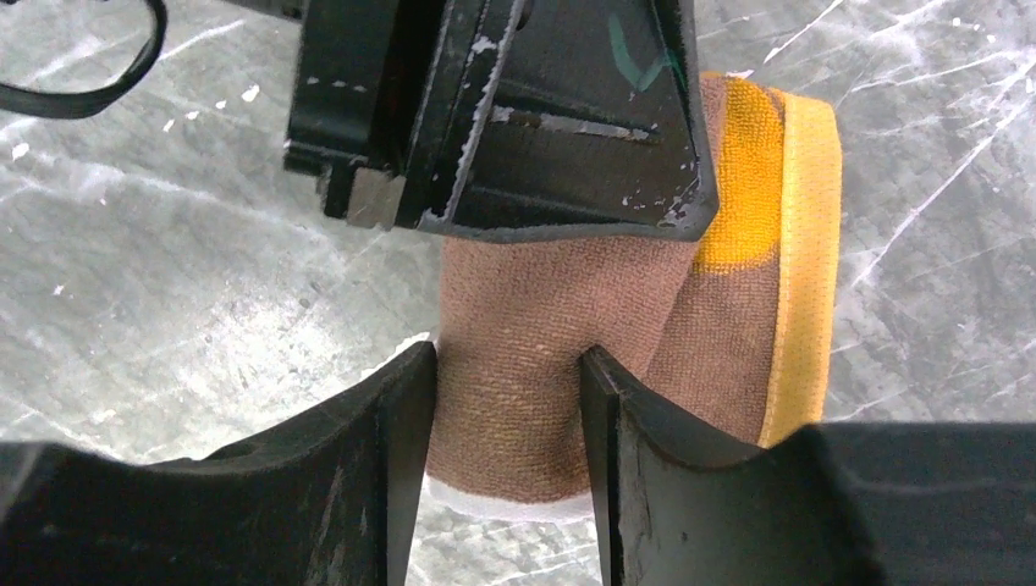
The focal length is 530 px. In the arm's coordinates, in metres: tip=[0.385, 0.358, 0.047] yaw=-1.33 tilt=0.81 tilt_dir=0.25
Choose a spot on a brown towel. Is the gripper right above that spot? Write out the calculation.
Brown towel: pixel (706, 311)
Where the gripper would land: (507, 356)
Offset right in the image ≈ 0.061 m
Offset up in the image ≈ 0.012 m
Image right, in the arm's axes = (cos(yaw), sin(yaw)) = (cos(-1.33), sin(-1.33)) = (0.238, -0.971)
Image up, in the arm's axes = (-sin(yaw), cos(yaw)) = (0.971, 0.238)
Move = offset right × image right + offset up × image up = 0.061 × (0.238, -0.971) + 0.012 × (0.971, 0.238) = (0.026, -0.056) m
New position = tip + move = (0.385, 0.358) + (0.026, -0.056) = (0.411, 0.302) m
Length of the move = √(0.026² + (-0.056)²) = 0.062 m
Lined up (within 0.02 m)? 0.062 ≥ 0.02, so no
